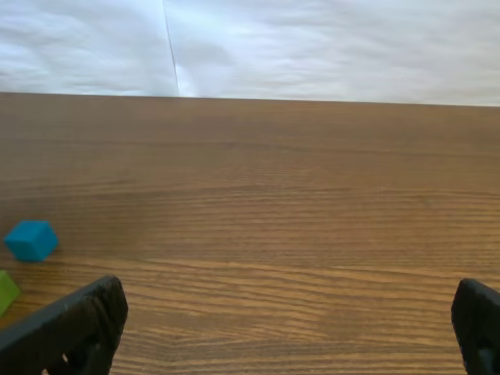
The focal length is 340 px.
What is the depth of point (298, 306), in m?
0.28
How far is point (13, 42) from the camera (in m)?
0.58
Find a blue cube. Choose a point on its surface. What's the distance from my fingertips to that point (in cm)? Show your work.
Where the fingertips would meet: pixel (288, 295), depth ≈ 9.9 cm
Blue cube: pixel (31, 240), depth ≈ 30.2 cm
Ahead = object depth - fingertip depth = 30.2 - 9.9 = 20.3 cm
Right of the fingertips ≈ -22.9 cm
Down from the fingertips ≈ 1.3 cm
Distance = sqrt(ahead^2 + right^2 + down^2) = sqrt(20.3^2 + (-22.9)^2 + 1.3^2) = 30.6 cm
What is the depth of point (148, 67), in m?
0.60
